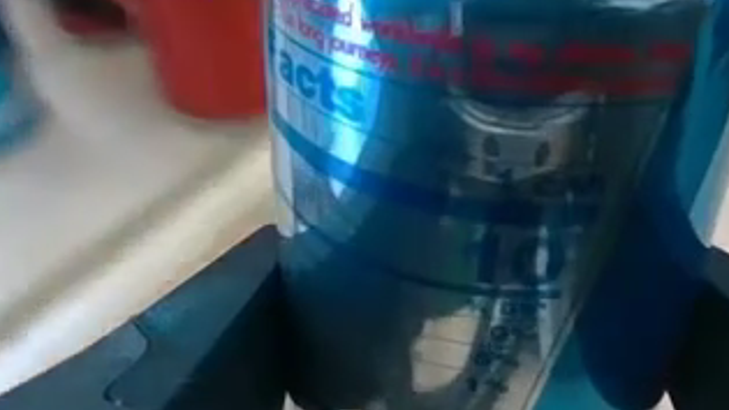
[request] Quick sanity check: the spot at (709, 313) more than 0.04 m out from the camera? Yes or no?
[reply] Yes
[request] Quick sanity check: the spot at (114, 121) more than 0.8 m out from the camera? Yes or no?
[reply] No
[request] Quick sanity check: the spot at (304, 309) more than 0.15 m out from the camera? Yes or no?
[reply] No
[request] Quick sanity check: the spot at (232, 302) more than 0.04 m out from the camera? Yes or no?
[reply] Yes
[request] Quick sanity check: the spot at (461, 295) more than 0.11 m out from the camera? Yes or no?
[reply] No
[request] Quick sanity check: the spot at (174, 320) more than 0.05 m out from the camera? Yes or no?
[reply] Yes
